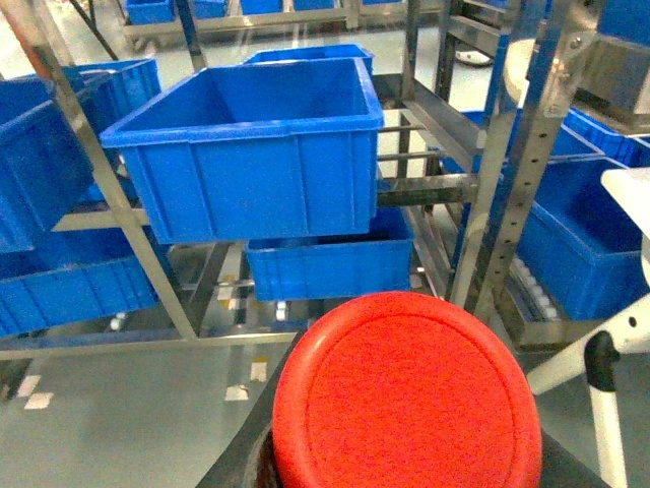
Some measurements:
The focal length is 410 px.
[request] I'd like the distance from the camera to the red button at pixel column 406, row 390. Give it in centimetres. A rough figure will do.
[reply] 6 centimetres
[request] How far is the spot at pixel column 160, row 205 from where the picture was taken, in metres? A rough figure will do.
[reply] 0.56 metres
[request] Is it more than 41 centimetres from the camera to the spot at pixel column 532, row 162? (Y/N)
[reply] Y
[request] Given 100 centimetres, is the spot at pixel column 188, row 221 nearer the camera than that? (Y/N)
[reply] Y
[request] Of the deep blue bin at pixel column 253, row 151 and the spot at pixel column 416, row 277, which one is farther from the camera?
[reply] the spot at pixel column 416, row 277
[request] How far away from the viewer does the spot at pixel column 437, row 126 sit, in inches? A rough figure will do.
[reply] 42 inches
